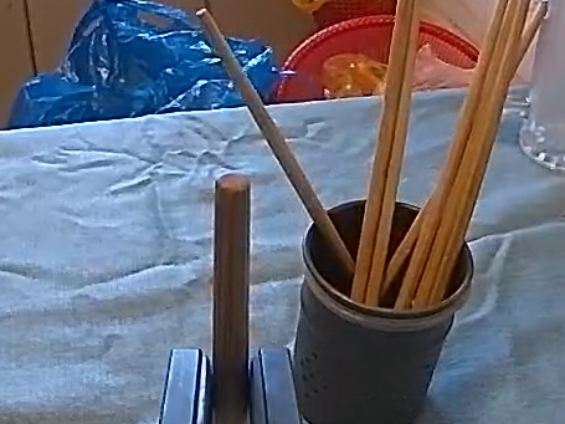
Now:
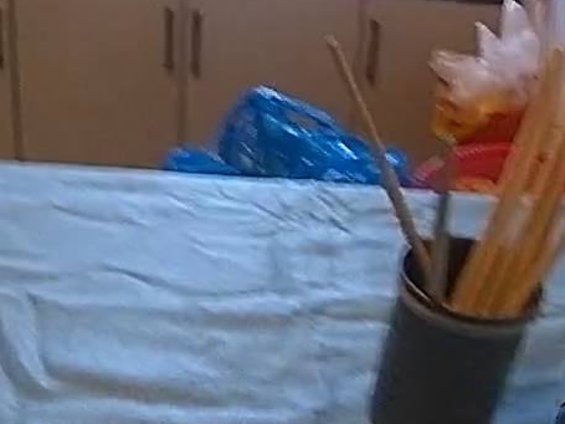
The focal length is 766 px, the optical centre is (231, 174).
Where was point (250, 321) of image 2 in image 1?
[144, 305]
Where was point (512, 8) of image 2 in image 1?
out of view
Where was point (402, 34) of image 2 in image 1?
out of view
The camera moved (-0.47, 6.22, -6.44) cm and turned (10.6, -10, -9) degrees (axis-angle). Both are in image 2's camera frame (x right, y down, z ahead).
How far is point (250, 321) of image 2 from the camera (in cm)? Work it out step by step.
Match in image 1: (144, 305)
Lens distortion: small
With the camera's turn undone = (144, 305) rotated by (-10.6, 10, 9) degrees = (245, 450)
Shift in y = 450 - 321 = 129 px
Pixels from centre = 450 - 174 = 276 px
Depth = (focal length * move down - pixels from centre * move ahead) / shift = (766 * 6.22 - 276 * (-6.44)) / 129 = (4764.52 - (-1777.44)) / 129 = 6541.96 / 129 = 50.7 cm
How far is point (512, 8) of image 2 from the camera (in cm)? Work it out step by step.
Match in image 1: out of view, so can't triangulate
Depth ~ 129.8 cm
